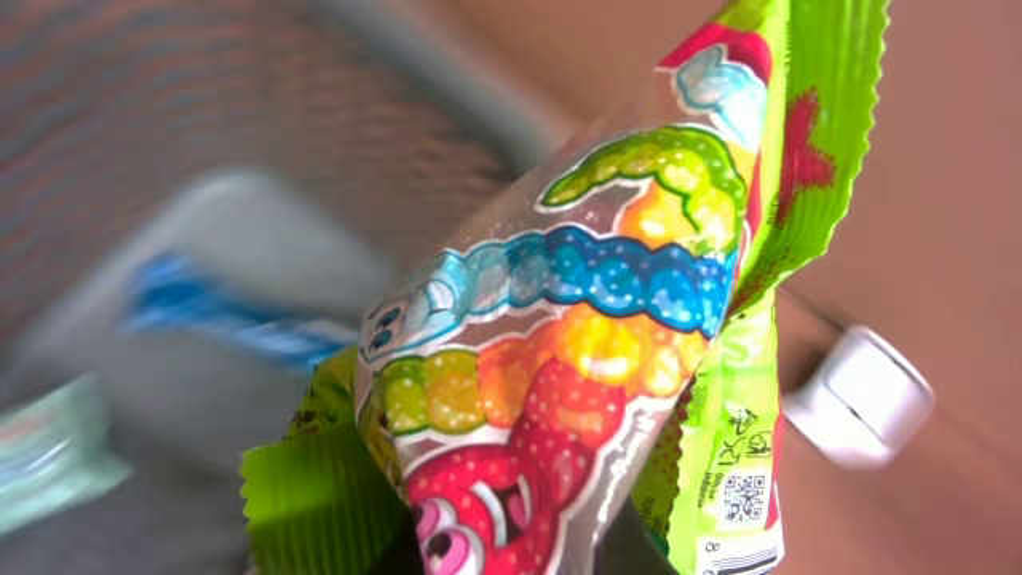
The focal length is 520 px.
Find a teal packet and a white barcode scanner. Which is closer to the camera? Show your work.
Teal packet: at (61, 468), depth ≈ 35.1 cm
White barcode scanner: at (859, 408), depth ≈ 58.6 cm
Compare the depths: 35.1 < 58.6
Closer to the camera: teal packet
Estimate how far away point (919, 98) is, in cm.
44.1
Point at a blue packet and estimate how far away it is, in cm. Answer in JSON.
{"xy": [182, 301], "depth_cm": 42.1}
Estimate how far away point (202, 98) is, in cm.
49.4
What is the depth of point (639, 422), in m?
0.073
